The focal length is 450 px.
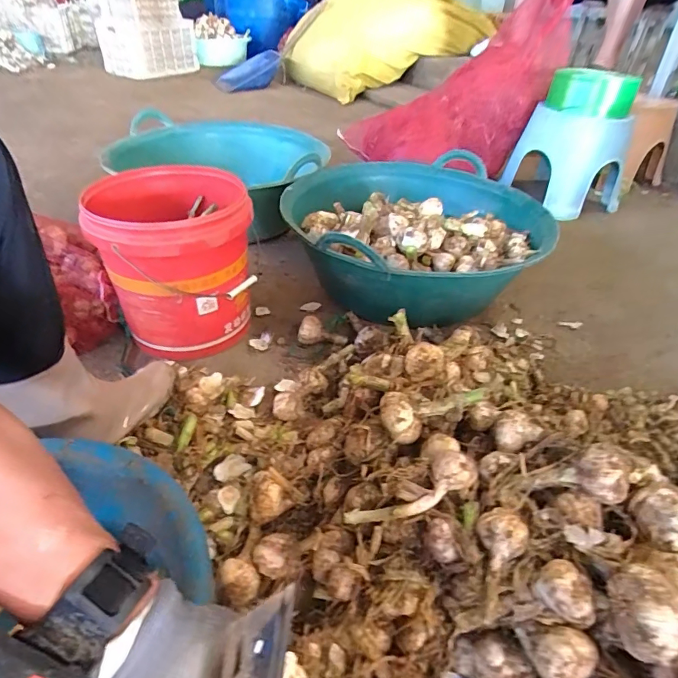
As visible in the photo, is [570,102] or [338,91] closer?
[570,102]

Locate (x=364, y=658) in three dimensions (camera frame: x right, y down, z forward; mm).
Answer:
(24, 295, 410)

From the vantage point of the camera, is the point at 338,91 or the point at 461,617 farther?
the point at 338,91

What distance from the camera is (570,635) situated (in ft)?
1.109

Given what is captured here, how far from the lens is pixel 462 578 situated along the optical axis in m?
0.405

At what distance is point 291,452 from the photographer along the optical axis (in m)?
0.607

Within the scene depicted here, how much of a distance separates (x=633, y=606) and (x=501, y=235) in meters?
0.751

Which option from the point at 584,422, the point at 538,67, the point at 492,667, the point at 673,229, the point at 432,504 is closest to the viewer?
the point at 492,667

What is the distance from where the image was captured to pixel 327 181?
1.069m

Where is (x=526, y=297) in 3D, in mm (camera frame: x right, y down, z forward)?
(425, -93, 1007)

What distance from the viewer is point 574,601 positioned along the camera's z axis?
0.348 metres

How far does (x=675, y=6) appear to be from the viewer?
1977 mm

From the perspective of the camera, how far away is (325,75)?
2571mm

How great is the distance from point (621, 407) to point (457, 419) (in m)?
0.367

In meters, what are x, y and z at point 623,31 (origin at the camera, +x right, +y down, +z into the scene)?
(1.349, -1.461, 2.112)

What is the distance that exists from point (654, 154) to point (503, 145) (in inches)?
27.11

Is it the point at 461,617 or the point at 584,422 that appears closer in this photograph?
the point at 461,617

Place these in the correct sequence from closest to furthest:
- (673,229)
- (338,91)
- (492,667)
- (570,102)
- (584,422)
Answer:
(492,667), (584,422), (570,102), (673,229), (338,91)

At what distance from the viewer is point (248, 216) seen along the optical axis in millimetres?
716

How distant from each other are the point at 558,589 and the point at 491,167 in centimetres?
149.6

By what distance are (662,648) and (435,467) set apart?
0.208 meters

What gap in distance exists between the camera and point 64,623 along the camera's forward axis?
0.237m

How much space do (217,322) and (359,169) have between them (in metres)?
0.586
